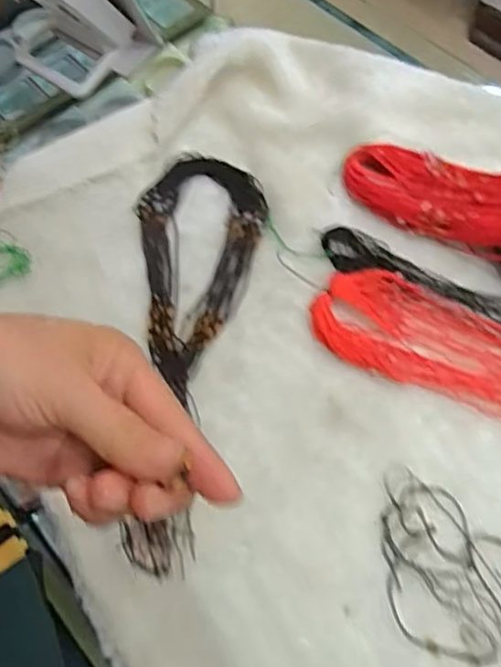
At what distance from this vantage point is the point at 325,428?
503 mm

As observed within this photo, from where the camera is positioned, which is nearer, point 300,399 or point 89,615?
point 89,615

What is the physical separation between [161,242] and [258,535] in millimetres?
230

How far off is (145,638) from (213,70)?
1.475 feet

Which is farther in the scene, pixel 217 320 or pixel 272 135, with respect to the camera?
pixel 272 135

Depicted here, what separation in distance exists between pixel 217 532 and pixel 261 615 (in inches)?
2.12

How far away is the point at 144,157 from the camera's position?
553 mm

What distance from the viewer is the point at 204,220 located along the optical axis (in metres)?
0.543

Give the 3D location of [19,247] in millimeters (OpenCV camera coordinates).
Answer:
(-195, -73, 521)

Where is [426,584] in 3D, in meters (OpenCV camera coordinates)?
(0.108, 0.152, 0.474)

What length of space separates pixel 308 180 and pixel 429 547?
284mm

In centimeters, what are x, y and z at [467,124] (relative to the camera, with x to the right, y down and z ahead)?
(19.9, -19.5, 59.2)

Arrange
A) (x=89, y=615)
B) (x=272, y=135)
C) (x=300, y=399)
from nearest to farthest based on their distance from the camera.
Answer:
(x=89, y=615), (x=300, y=399), (x=272, y=135)

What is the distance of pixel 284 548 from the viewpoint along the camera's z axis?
0.474m

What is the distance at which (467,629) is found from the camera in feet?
1.531

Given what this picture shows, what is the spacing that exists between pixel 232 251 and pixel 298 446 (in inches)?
6.18

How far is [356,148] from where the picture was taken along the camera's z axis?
56.1cm

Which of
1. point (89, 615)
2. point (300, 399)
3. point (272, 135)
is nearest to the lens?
point (89, 615)

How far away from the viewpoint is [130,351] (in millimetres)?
286

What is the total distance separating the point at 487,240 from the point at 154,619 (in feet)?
1.199

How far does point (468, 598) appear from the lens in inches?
18.62

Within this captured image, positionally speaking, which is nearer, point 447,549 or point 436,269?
point 447,549

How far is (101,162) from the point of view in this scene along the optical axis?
0.546 metres
